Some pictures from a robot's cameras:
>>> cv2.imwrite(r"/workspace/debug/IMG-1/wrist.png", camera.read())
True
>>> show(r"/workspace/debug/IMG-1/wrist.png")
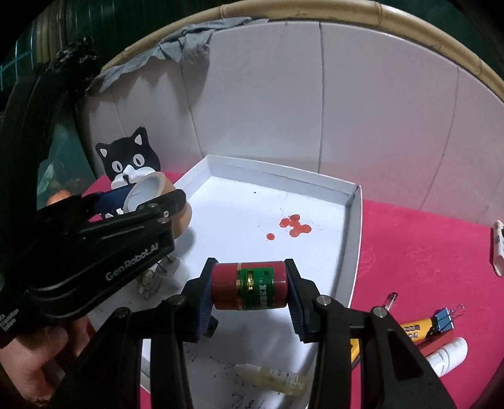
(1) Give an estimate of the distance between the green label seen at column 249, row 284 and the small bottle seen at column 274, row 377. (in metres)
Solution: 0.101
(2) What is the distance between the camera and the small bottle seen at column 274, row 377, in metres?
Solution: 0.113
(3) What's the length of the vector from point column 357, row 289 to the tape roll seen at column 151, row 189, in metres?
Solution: 0.234
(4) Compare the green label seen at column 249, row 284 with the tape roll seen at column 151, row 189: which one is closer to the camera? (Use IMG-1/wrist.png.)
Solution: green label
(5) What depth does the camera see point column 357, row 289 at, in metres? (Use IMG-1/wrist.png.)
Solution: 0.173
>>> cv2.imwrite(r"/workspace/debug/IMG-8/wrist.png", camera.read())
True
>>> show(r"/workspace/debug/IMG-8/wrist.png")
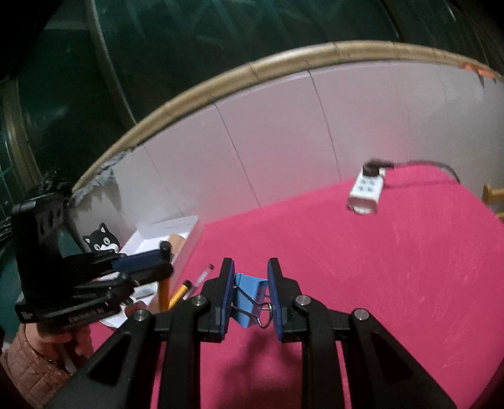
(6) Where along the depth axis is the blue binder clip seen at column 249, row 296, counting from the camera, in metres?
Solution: 0.111
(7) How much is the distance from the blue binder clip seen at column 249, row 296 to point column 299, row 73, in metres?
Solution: 0.383
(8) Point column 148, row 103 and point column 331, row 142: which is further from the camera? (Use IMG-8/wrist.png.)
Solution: point column 148, row 103
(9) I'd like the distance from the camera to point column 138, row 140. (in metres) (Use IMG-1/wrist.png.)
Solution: 0.273
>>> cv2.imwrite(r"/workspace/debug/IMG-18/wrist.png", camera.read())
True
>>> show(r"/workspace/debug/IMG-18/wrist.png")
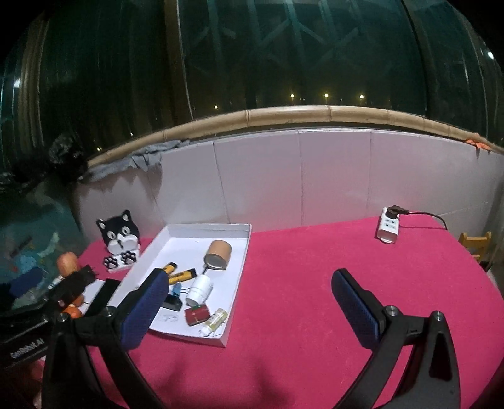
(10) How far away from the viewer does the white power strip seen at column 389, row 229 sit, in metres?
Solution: 0.380
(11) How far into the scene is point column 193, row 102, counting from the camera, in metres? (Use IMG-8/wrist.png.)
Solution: 0.364
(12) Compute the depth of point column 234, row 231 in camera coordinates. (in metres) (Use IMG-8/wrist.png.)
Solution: 0.404
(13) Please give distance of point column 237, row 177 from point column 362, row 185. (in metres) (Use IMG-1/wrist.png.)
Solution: 0.199
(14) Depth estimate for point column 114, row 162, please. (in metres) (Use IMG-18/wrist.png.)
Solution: 0.441
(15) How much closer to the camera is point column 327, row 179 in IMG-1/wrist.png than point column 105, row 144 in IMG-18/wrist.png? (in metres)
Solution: 0.250
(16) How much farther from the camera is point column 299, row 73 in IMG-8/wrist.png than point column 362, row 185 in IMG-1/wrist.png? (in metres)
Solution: 0.042
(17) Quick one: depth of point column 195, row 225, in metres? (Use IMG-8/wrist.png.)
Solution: 0.425
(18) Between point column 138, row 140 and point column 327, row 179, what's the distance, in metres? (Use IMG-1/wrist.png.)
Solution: 0.306
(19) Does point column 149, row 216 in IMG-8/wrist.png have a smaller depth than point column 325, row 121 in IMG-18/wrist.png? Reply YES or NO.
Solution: NO
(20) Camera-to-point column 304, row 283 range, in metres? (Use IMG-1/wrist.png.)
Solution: 0.090
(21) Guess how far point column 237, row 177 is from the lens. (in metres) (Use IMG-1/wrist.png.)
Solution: 0.317
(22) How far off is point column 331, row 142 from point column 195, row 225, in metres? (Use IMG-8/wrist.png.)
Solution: 0.342
